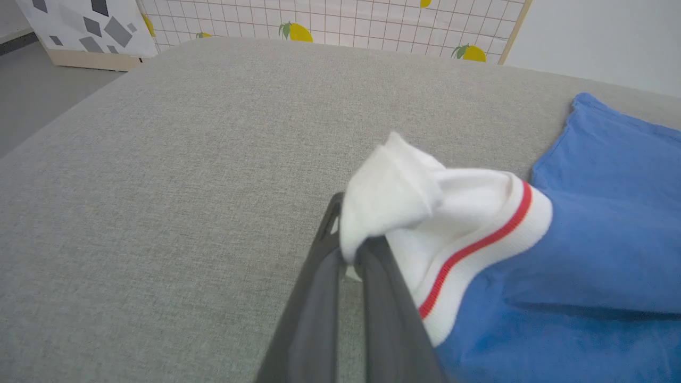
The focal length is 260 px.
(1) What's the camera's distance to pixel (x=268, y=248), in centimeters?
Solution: 16.3
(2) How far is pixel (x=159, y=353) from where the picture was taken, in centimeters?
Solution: 12.7
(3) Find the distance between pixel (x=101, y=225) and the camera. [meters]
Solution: 0.168
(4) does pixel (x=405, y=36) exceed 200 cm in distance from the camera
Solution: no
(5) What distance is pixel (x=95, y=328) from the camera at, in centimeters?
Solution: 13.1
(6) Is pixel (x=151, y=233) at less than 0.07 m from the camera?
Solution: no
